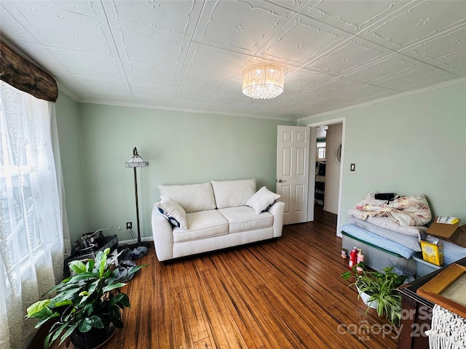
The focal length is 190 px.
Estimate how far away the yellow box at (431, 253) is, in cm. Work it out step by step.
Edges: (437, 240), (437, 266)
True size ≈ 24.4 cm
Size in pixels = 266 − 240 = 26 px
Distance = focal length × true size ÷ size in pixels = 190 × 24.4 ÷ 26 = 178.3 cm
